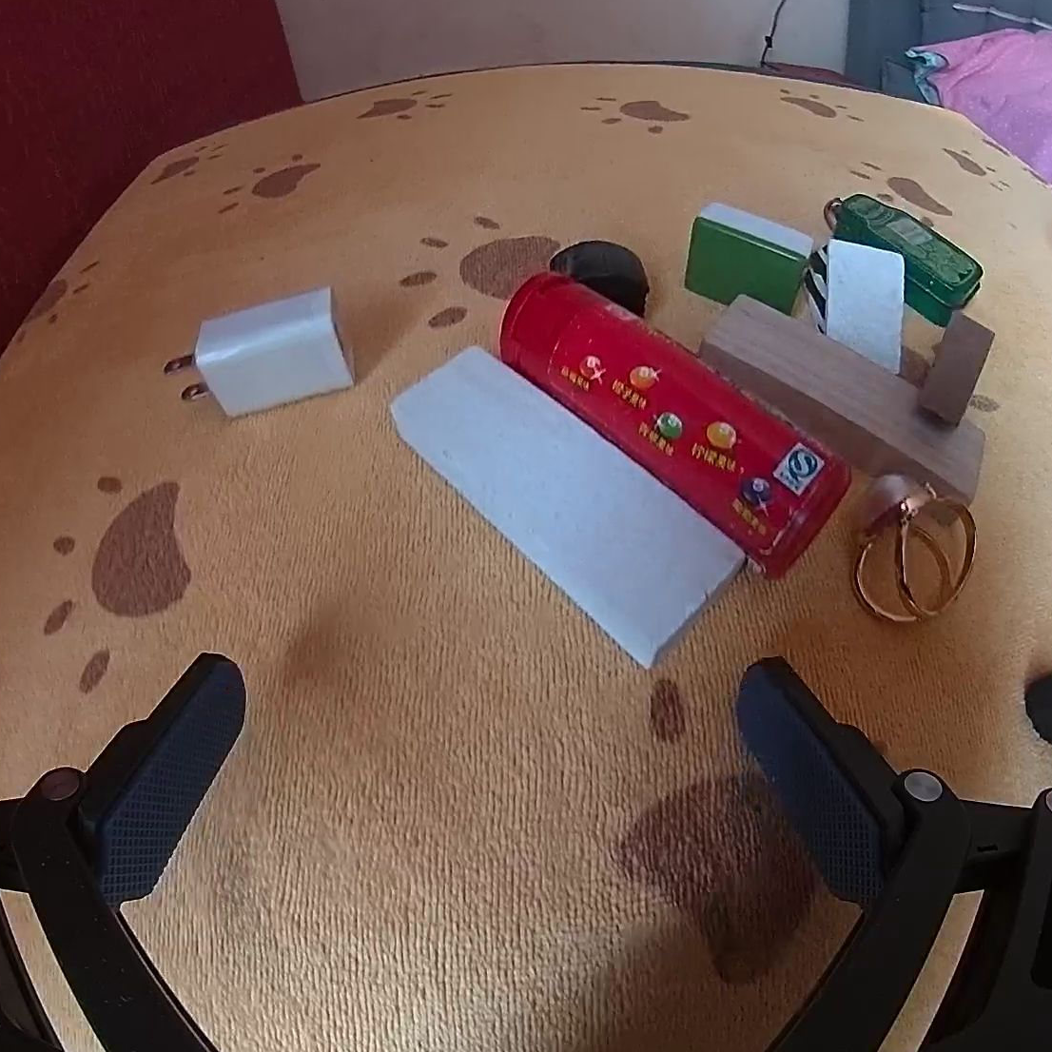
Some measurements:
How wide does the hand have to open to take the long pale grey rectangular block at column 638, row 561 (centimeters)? 3 cm
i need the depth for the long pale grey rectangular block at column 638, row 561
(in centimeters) 12 cm
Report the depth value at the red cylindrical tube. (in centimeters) 11 cm
